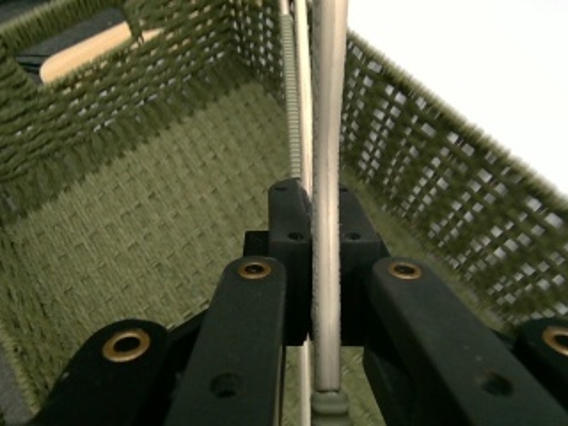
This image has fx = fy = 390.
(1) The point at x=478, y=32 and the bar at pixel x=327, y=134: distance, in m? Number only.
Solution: 0.415
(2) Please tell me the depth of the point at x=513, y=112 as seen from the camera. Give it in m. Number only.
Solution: 0.354
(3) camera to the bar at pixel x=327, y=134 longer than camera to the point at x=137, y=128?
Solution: no
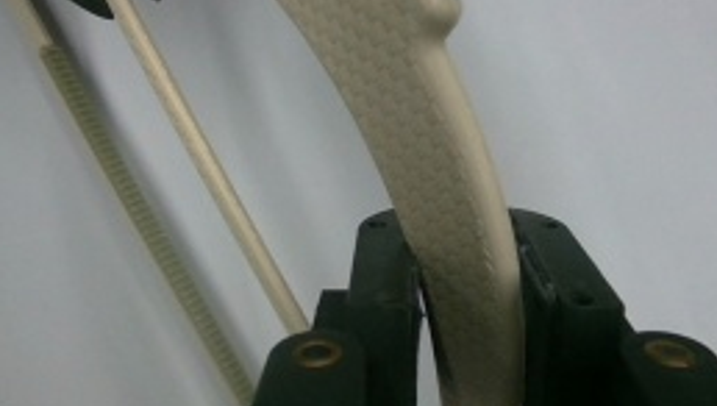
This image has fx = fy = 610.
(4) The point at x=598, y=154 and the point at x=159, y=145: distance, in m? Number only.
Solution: 0.148
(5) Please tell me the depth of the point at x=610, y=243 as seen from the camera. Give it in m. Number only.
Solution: 0.205
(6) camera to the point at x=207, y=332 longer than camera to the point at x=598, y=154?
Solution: no
